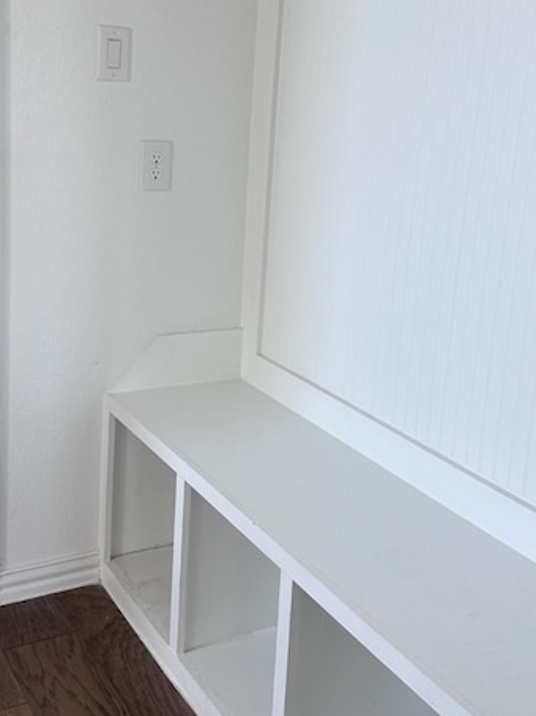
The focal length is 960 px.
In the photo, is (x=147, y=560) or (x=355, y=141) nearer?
(x=355, y=141)

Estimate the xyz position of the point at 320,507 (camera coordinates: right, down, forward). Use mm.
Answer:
(100, 282, 1871)

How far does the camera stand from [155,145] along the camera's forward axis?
2.27 m

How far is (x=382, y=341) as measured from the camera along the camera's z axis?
2.04m

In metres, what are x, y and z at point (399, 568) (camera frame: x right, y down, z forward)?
(0.22, 0.35, 1.67)

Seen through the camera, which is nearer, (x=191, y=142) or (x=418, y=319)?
(x=418, y=319)

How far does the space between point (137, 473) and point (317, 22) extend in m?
1.19

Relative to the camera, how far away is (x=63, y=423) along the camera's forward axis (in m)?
2.36

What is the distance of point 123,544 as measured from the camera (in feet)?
8.27

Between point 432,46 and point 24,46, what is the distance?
0.89 metres

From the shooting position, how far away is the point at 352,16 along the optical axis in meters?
2.01

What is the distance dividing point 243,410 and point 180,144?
663 mm

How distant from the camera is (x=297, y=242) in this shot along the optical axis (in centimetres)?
229

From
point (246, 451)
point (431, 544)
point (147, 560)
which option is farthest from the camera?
point (147, 560)

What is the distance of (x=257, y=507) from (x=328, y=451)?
32 centimetres

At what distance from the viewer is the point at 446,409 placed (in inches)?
74.2

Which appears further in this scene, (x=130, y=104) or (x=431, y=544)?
(x=130, y=104)

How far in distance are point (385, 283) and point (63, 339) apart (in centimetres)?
80

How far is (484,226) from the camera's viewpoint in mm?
1744

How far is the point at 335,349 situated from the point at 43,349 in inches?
27.4

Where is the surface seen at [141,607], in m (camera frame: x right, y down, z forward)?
(-0.30, 0.58, 2.31)

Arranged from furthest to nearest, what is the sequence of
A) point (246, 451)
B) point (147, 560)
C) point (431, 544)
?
point (147, 560) → point (246, 451) → point (431, 544)

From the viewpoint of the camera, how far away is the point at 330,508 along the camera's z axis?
1.87 metres
